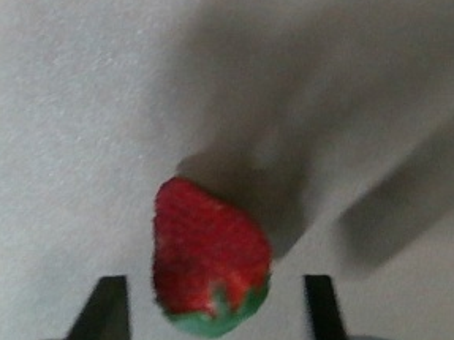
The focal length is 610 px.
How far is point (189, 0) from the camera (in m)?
0.148
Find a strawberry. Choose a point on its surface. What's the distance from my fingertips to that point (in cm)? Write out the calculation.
Where the fingertips would meet: at (215, 304), depth ≈ 16.4 cm
Strawberry: at (211, 249), depth ≈ 14.7 cm
Forward = object depth - fingertip depth = 14.7 - 16.4 = -1.7 cm
Right of the fingertips ≈ 0.0 cm
Down from the fingertips ≈ -1.9 cm
Distance = √(forward² + right² + down²) = √((-1.7)² + 0.0² + (-1.9)²) = 2.5 cm
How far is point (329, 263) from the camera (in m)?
0.173
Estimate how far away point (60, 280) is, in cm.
19.1
